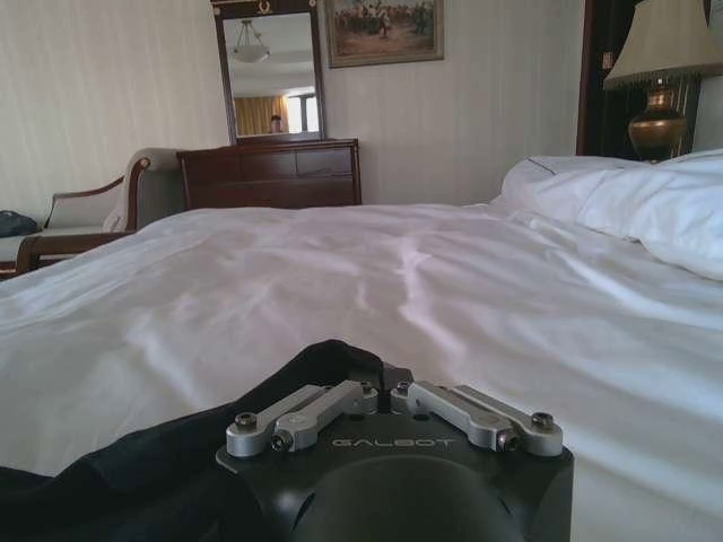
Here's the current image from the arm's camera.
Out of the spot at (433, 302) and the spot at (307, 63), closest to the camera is the spot at (433, 302).
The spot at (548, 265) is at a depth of 54 centimeters.
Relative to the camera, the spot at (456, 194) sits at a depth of 323 centimeters.
